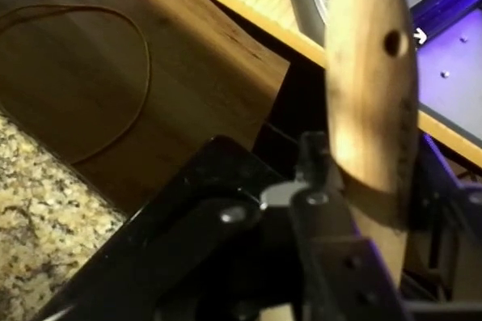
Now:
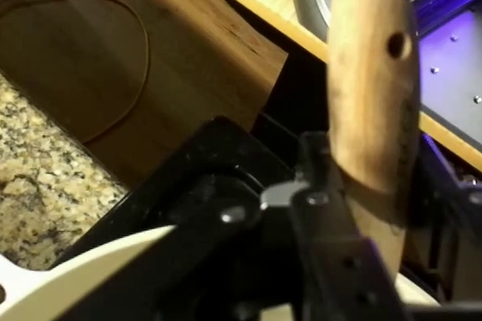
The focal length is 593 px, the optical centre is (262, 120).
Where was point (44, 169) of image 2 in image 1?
[36, 199]
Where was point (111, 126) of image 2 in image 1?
[115, 140]
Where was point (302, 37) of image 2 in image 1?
[302, 45]
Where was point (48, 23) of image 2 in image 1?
[47, 38]
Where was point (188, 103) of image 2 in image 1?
[191, 113]
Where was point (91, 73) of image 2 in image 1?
[92, 86]
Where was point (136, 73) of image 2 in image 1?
[137, 85]
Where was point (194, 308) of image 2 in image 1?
on the gripper
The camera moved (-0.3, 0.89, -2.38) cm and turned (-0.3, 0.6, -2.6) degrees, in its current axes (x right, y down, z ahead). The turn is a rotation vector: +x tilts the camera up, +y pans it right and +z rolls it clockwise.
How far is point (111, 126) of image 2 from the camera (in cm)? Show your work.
Same point in image 1: (115, 140)
Lens distortion: small
Corrected for the turn = (115, 140) rotated by (0.3, -0.6, 2.6) degrees = (108, 130)
Disparity in y = 130 − 126 = 4 px, too small to triangulate
Depth by eye ≈ 133.9 cm
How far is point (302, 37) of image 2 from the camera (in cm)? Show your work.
Same point in image 1: (302, 45)
Lens distortion: small
Corrected for the turn = (302, 45) rotated by (0.3, -0.6, 2.6) degrees = (299, 44)
Disparity in y = 44 − 37 = 7 px, too small to triangulate
Depth by eye ≈ 46.9 cm
